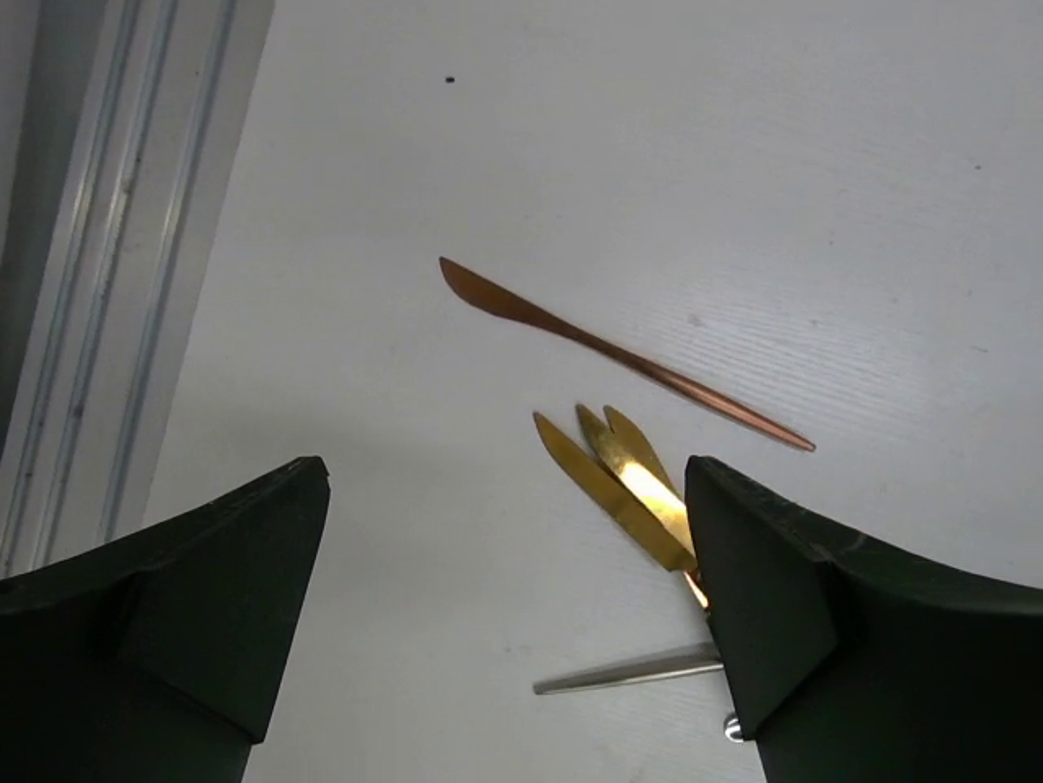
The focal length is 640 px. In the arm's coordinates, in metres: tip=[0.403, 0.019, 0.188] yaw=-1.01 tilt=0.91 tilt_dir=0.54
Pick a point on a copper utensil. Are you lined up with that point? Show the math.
Copper utensil: pixel (479, 292)
Spot straight below the gripper: (505, 437)
Gap right in the picture ≈ -0.012 m
Gap up in the picture ≈ 0.073 m
Picture right, in the arm's axes = (cos(yaw), sin(yaw)) = (cos(-1.01), sin(-1.01)) = (0.532, -0.847)
Picture up, in the arm's axes = (-sin(yaw), cos(yaw)) = (0.847, 0.532)
Move = gap right × picture right + gap up × picture up = -0.012 × (0.532, -0.847) + 0.073 × (0.847, 0.532) = (0.055, 0.049) m
Target = tip + move = (0.403, 0.019) + (0.055, 0.049) = (0.458, 0.068) m
Length of the move = √(0.055² + 0.049²) = 0.074 m
Lined up (within 0.02 m)? 0.074 ≥ 0.02, so no
